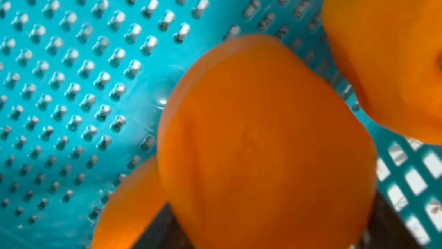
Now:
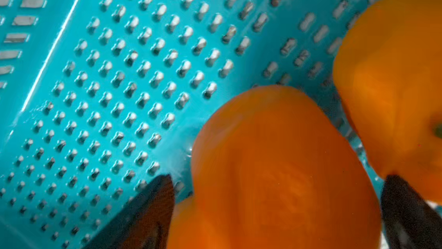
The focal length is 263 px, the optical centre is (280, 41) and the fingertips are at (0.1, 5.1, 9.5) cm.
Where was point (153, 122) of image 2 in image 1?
[115, 71]
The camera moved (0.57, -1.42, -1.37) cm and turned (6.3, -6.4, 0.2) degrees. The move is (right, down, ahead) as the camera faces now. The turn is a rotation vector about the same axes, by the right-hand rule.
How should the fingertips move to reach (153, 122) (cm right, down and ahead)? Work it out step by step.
In image 1: (115, 71)
Lens distortion: small, but non-square pixels can throw off triangulation
Estimated depth ~ 15.1 cm
Right of the camera ~ -7.3 cm
Down from the camera ~ 4.3 cm
Offset = (right, down, depth) - fingertips = (-7.3, 4.3, 15.1) - (0.1, 5.1, 9.5) = (-7.4, -0.8, 5.6) cm
Would the fingertips close on that exact spot? no
